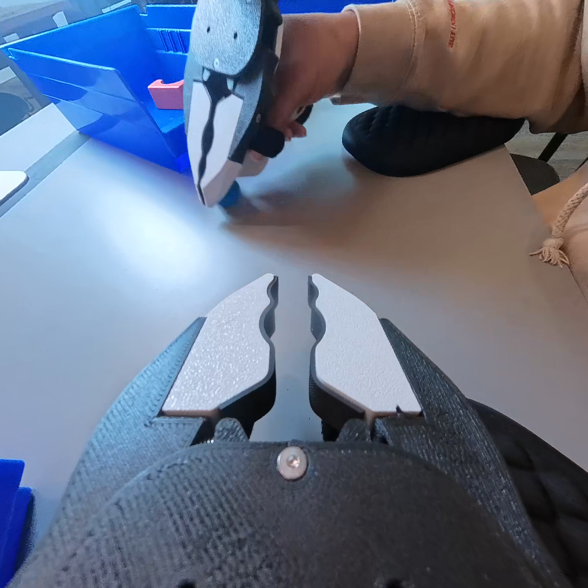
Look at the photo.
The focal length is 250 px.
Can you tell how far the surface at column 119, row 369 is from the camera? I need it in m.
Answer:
0.172 meters
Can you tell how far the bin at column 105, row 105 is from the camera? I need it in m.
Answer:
0.272 meters
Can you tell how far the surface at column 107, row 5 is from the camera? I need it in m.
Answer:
2.819 meters
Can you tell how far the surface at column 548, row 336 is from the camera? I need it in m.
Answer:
0.155 meters
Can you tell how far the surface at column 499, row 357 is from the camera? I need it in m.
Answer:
0.152 meters
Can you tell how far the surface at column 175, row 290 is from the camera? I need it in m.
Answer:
0.206 meters
